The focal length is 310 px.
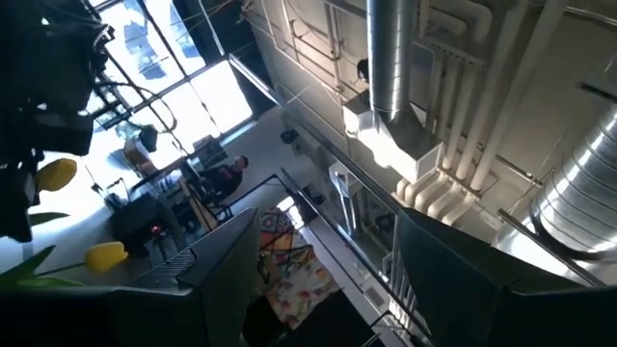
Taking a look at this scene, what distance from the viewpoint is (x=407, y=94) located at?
245.2 centimetres

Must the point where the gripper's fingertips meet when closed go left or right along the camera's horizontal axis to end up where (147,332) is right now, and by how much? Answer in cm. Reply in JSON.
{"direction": "left", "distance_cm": 3.1}

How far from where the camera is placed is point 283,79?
514.8 cm

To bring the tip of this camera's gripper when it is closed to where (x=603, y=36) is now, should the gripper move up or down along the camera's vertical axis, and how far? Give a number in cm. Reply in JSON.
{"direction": "up", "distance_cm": 64.1}

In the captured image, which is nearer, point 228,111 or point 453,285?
point 453,285

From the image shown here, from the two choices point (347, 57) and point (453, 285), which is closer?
point (453, 285)

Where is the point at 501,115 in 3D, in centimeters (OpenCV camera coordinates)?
(127.1, -36.4, 203.6)

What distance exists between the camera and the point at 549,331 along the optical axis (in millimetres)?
50

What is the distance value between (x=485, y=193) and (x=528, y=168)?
1.856 ft

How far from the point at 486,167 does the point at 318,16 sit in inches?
89.96

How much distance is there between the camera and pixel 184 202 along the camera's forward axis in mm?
3661

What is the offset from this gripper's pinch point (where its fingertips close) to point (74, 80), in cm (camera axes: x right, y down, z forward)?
(-22.6, -10.2, 17.9)

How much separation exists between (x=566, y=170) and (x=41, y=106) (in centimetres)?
203.3

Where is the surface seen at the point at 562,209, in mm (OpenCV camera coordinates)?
(1373, 208, 1670)

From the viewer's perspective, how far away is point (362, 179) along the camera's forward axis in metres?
3.225

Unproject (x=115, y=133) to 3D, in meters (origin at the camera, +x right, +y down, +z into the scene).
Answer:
(-2.669, -0.521, 4.339)

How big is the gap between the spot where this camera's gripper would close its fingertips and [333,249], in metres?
5.351

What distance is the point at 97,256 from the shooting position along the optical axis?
391 mm

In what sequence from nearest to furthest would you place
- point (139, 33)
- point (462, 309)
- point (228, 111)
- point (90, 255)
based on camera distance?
point (462, 309)
point (90, 255)
point (139, 33)
point (228, 111)

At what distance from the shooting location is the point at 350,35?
10.385ft

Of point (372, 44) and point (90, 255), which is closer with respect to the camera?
point (90, 255)

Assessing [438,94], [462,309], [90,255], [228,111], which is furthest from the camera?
[228,111]

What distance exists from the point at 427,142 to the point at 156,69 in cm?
386.6

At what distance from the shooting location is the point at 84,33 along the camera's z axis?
29.4cm

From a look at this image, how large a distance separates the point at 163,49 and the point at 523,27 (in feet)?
14.173

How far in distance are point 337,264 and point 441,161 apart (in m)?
2.933

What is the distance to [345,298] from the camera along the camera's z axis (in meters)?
4.773
